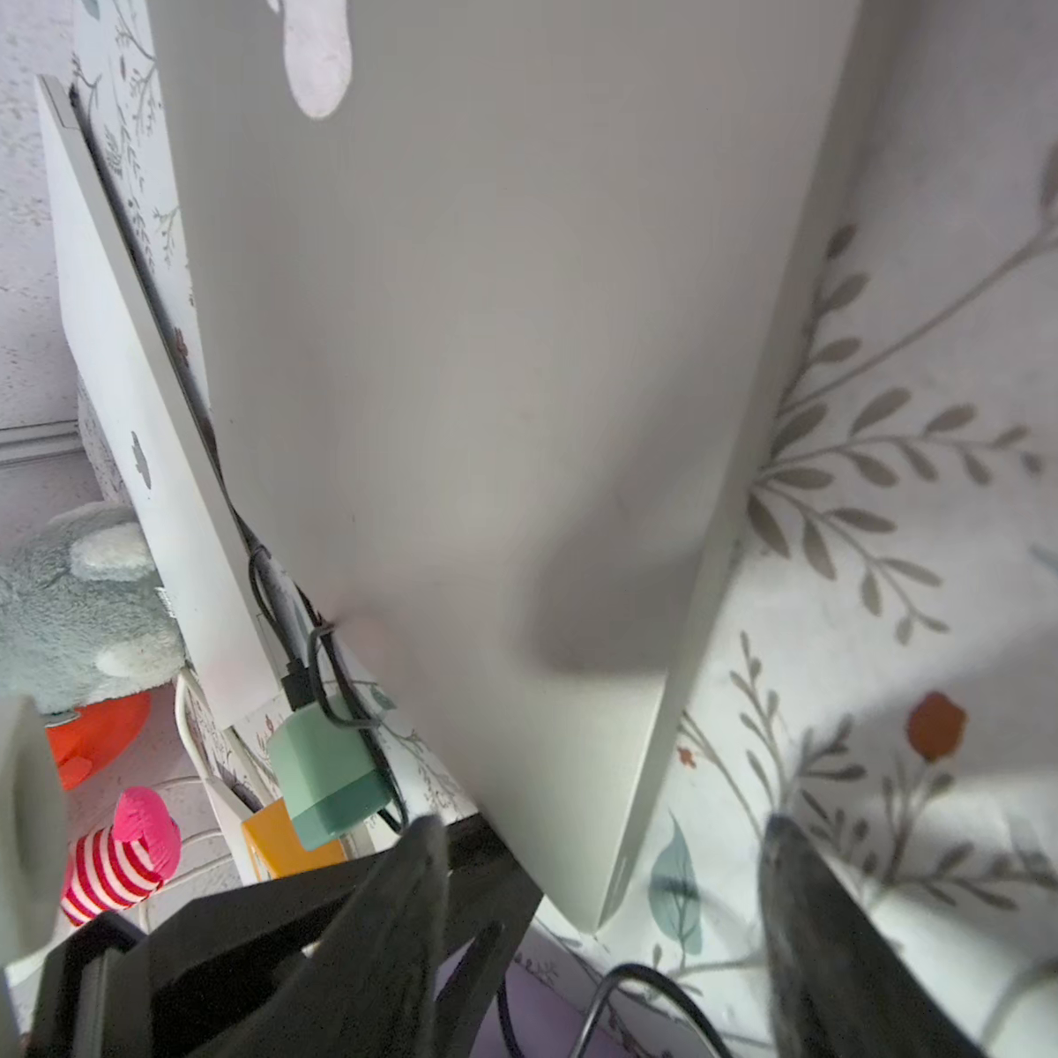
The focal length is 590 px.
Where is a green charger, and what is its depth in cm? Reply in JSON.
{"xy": [336, 791], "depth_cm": 22.4}
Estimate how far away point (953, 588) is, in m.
0.073
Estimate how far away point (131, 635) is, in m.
0.446
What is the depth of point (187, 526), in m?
0.311
